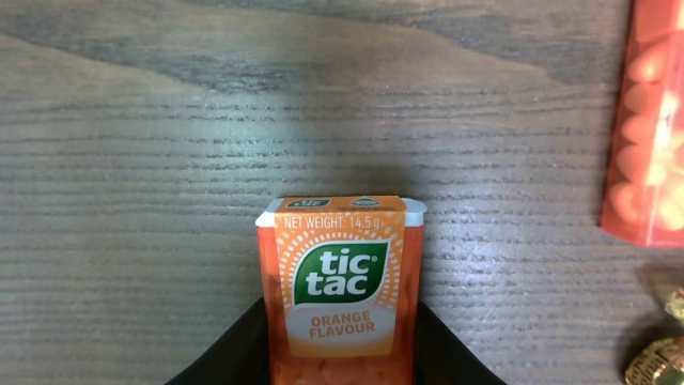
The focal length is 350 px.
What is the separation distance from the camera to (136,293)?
0.099 metres

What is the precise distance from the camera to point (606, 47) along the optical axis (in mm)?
88

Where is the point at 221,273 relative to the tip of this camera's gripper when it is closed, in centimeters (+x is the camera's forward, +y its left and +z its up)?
(0.2, 3.2, 1.3)

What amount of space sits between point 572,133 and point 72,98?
5.20 inches

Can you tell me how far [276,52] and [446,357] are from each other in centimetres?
7.9

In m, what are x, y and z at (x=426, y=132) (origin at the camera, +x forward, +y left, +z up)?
(0.092, -0.025, 0.016)

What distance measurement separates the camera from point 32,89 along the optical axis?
8.9 centimetres

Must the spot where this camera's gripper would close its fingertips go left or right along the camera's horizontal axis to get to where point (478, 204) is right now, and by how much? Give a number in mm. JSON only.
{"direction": "right", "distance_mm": 39}

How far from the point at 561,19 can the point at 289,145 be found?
0.076 m

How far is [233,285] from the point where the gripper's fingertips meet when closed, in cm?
3.1

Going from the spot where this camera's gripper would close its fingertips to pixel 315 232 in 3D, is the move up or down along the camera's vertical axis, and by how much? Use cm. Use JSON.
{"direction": "up", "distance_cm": 2.8}

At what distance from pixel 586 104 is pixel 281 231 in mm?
85

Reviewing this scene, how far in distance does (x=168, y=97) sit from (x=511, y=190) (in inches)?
3.74

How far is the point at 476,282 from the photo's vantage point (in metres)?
0.100

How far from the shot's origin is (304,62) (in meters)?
0.088

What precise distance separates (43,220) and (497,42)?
131 mm

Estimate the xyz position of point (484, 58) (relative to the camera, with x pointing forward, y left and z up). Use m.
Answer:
(0.088, -0.038, 0.035)

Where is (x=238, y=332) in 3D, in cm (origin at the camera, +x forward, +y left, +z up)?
(7.7, 2.1, -3.1)

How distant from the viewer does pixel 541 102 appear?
9.0 cm

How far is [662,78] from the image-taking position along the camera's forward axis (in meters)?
0.082

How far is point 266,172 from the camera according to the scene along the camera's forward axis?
0.093m

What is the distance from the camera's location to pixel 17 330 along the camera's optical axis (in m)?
0.101
